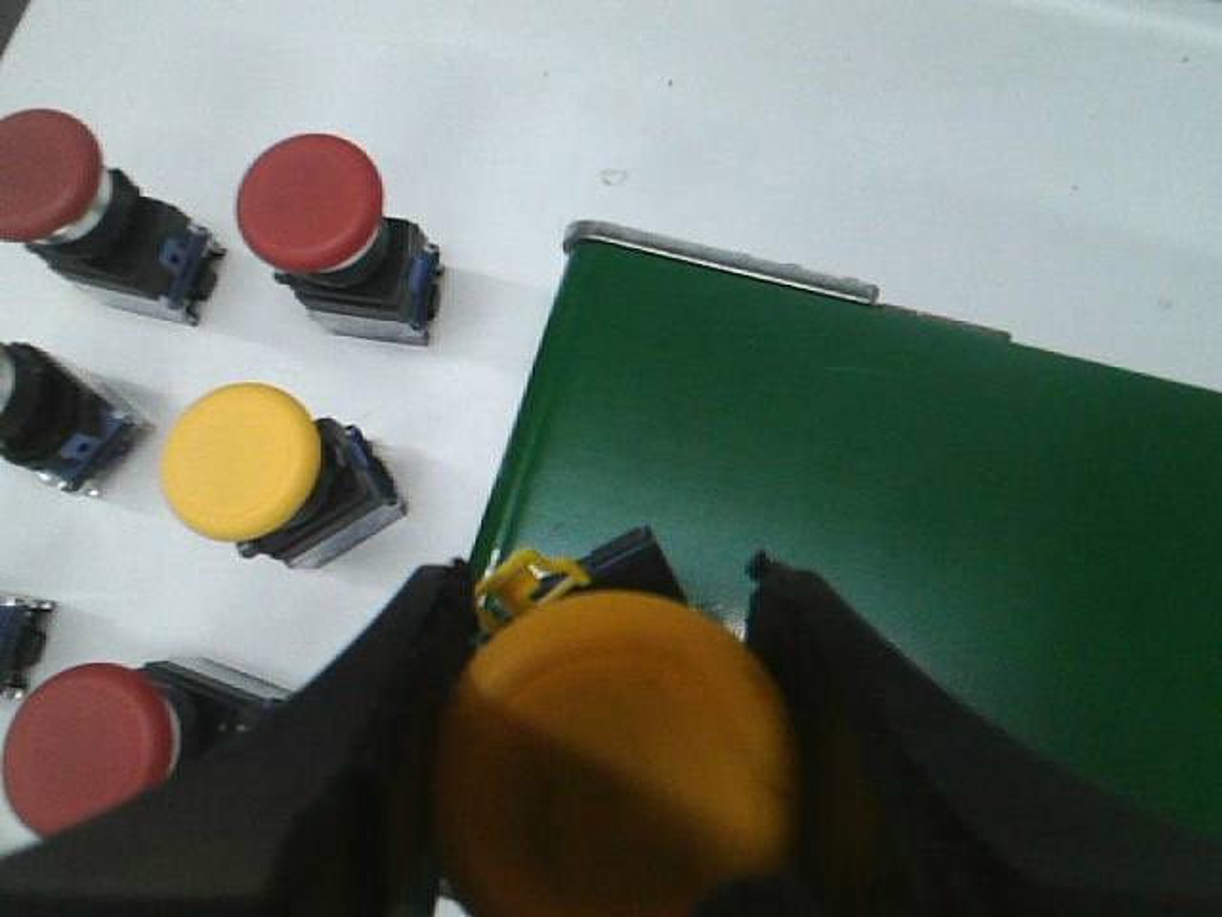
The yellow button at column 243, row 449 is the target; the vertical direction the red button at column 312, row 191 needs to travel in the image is down.
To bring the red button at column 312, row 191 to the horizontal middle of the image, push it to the right.
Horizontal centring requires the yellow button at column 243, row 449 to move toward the right.
